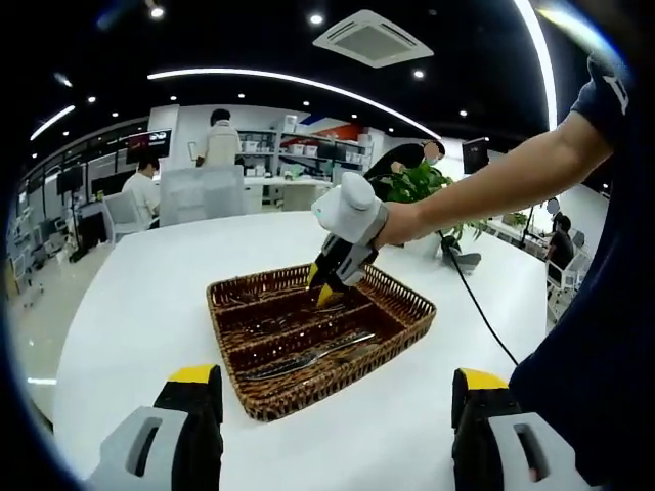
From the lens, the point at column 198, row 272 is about 45.1 cm away.
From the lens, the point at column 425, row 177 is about 64.3 cm away.
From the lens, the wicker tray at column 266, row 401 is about 17.3 cm away.
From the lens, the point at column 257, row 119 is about 362.0 cm away.
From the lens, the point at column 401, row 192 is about 65.4 cm away.
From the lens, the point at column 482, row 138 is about 129.3 cm away.
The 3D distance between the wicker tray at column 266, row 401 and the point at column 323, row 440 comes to 8.2 cm.
